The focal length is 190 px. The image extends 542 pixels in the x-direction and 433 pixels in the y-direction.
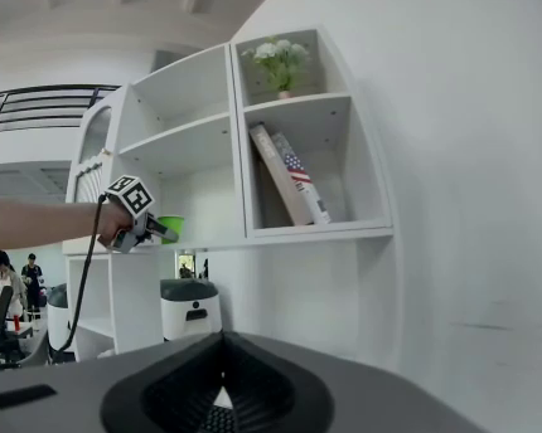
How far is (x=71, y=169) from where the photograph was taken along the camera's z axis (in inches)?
19.28

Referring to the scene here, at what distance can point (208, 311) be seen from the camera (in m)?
1.238

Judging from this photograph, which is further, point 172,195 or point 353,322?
point 172,195

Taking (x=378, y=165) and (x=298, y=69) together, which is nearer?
(x=378, y=165)

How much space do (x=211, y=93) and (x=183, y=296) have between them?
1.230 meters

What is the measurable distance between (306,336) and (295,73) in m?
0.960

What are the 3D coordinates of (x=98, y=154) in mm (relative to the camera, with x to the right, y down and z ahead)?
(-586, -241, 485)

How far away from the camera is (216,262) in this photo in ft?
5.243

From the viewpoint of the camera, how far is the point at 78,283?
44.7 cm

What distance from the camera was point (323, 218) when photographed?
41.4 cm

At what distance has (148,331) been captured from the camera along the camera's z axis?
1.615 feet

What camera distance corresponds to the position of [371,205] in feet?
1.366

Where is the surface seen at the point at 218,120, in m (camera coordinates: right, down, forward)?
(-0.123, -0.247, 0.445)

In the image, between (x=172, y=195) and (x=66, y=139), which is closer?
(x=172, y=195)

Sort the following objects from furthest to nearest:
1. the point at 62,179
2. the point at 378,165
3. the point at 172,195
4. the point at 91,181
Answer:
1. the point at 62,179
2. the point at 172,195
3. the point at 91,181
4. the point at 378,165

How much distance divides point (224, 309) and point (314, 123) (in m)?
1.455

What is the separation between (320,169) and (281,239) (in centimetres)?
35.9

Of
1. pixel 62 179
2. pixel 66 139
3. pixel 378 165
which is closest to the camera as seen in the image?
pixel 378 165

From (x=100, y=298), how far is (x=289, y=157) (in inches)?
34.07

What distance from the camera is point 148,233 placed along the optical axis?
1.235 ft

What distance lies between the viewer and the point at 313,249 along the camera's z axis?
77.1 cm

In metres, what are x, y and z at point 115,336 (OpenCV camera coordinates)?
(-0.429, 0.345, 0.359)

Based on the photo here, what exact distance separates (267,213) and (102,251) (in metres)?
0.506
